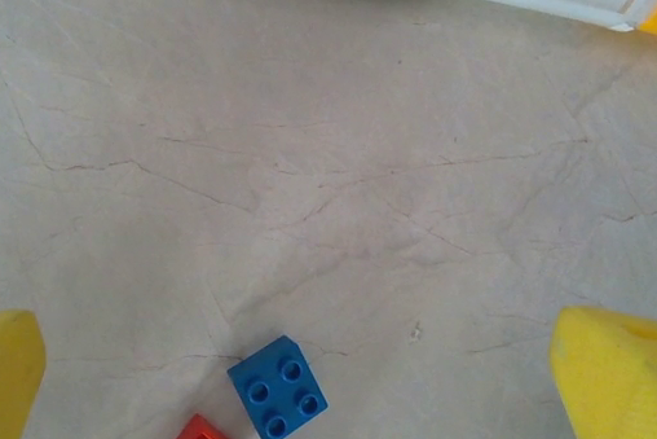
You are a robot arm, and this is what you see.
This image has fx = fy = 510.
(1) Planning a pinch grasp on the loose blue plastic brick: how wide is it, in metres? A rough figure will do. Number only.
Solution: 0.03
